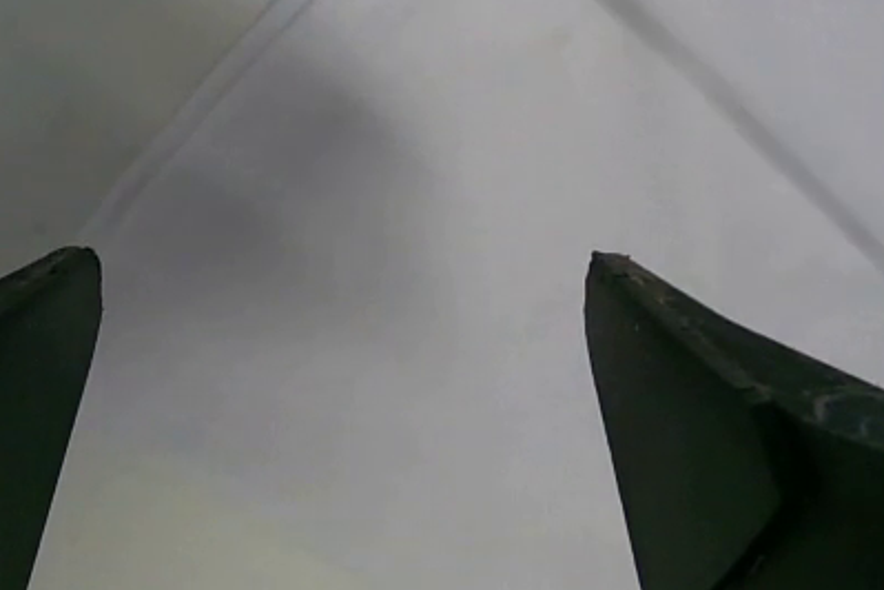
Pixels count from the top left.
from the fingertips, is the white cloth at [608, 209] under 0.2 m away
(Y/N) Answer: Y
